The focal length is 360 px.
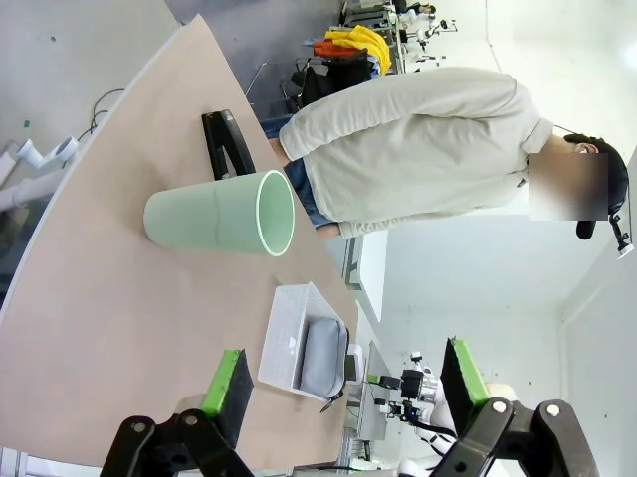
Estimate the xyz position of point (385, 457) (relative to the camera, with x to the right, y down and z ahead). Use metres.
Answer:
(0.629, 2.119, 3.338)

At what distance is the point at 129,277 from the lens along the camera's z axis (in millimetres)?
361

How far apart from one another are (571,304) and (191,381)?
4066 millimetres

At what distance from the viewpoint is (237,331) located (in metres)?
0.579

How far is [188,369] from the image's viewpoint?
45.4 centimetres

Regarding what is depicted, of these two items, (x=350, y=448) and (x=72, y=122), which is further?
(x=350, y=448)

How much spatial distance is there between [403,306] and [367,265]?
9.081ft

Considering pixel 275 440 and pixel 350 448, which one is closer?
pixel 275 440

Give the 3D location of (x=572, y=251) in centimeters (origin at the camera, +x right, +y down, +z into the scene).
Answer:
(236.0, -3.9, 288.2)

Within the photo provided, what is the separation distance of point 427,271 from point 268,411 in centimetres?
323.3

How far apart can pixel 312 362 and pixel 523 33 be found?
5.747m

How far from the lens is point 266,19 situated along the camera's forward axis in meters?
2.502

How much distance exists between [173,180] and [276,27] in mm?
2973

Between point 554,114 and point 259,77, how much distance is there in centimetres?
359.8

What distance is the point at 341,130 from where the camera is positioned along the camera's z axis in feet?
2.574

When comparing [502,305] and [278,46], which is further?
[502,305]

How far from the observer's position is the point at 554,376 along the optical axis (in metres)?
3.212

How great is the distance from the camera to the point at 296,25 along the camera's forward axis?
3.095 m

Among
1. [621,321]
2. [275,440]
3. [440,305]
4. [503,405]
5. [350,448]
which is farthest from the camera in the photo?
[440,305]

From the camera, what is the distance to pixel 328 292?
1.052 metres

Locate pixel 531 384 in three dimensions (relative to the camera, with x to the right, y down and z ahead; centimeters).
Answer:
(222.4, 138.4, 327.6)

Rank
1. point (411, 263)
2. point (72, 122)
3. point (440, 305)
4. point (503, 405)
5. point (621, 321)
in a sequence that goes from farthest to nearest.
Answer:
point (440, 305) → point (411, 263) → point (621, 321) → point (72, 122) → point (503, 405)

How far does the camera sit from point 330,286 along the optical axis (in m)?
1.065
